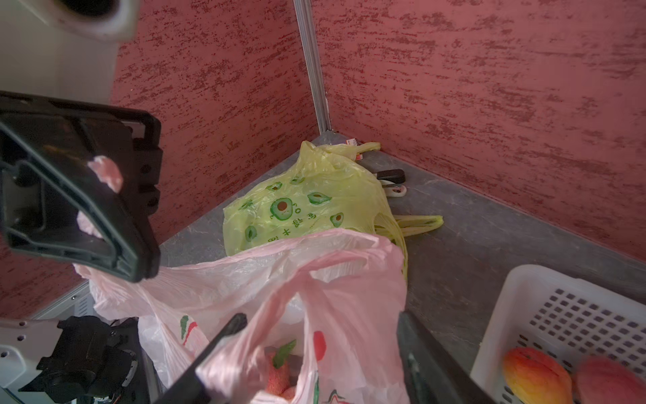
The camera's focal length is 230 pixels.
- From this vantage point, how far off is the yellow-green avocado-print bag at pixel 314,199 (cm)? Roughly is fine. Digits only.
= 58
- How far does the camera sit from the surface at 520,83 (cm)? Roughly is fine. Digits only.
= 38
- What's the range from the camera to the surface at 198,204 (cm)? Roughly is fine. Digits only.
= 70
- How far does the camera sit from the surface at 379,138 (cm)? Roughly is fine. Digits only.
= 72
